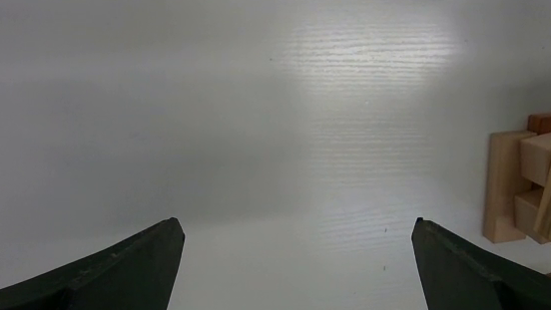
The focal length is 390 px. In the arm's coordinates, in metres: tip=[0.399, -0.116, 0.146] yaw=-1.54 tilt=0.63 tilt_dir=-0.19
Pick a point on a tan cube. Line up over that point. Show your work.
Tan cube: at (527, 202)
Spot straight below the gripper: (272, 157)
Offset right in the image ~ 0.185 m
Offset up in the image ~ -0.036 m
Image right, in the arm's axes = (cos(yaw), sin(yaw)) = (cos(-1.54), sin(-1.54)) = (0.031, -1.000)
Image up, in the arm's axes = (-sin(yaw), cos(yaw)) = (1.000, 0.031)
Move = offset right * image right + offset up * image up = 0.185 * (0.031, -1.000) + (-0.036) * (1.000, 0.031) = (-0.030, -0.186) m
Goal = tip + move = (0.399, -0.116) + (-0.030, -0.186) = (0.369, -0.302) m
Length of the move = sqrt((-0.030)**2 + (-0.186)**2) = 0.188 m
Lined up before moving (within 0.02 m)? 0.188 >= 0.02, so no
